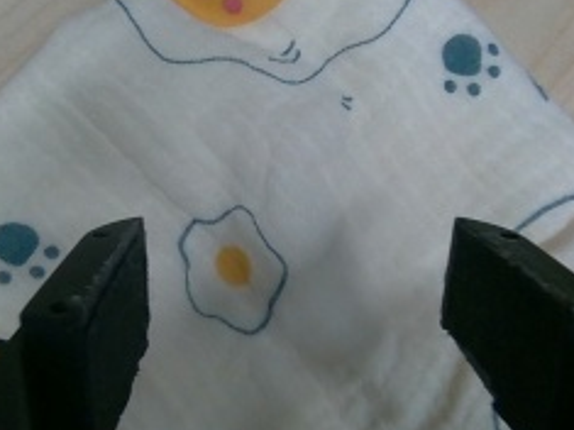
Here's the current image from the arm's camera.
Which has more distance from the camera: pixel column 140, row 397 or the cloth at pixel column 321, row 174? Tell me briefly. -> I think the cloth at pixel column 321, row 174.
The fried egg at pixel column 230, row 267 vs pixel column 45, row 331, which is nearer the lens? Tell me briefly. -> pixel column 45, row 331
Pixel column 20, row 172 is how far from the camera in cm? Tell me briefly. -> It's 12.9 centimeters away.
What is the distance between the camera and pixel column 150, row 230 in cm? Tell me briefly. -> It's 13.2 centimeters away.
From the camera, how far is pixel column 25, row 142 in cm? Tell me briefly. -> 13.0 centimeters or so.
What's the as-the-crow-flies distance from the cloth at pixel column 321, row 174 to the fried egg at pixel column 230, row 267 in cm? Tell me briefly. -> 3.3 centimeters
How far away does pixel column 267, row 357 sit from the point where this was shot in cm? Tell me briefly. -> Somewhere near 13.3 centimeters.
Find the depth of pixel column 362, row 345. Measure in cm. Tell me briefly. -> About 13.5 centimeters.
